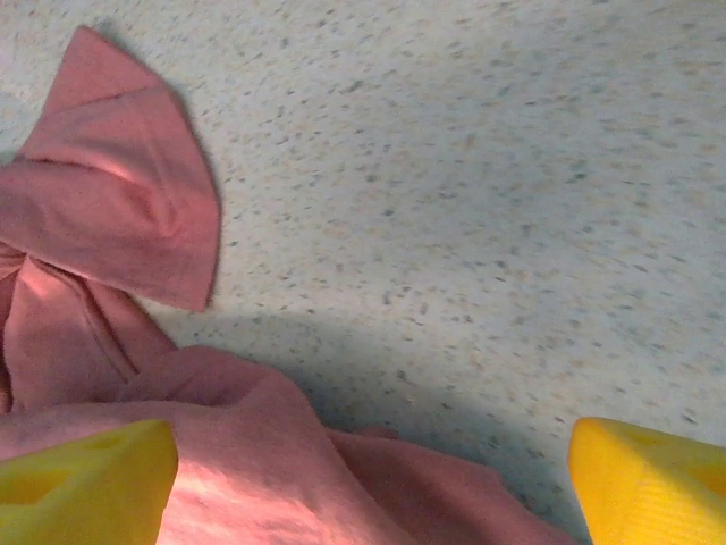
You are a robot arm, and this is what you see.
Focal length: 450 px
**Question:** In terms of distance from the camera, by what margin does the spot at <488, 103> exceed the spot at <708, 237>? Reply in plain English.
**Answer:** Roughly 0.029 m farther from the camera.

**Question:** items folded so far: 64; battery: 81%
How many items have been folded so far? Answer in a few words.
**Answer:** 64 items

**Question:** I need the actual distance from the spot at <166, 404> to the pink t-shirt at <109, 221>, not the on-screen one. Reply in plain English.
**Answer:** It comes to 0.110 m.

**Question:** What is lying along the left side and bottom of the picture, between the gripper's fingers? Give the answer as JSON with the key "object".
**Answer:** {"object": "crumpled pink cloth, possibly a t-shirt"}

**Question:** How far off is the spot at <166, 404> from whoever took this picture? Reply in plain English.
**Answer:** It's about 0.164 m away.

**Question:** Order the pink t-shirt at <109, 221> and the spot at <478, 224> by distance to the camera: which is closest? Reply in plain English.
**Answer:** Closer: the spot at <478, 224>

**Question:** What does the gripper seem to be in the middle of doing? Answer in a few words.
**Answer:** Probably picking up or handling fabric

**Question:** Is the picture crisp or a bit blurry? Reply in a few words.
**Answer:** A bit blurry and grainy

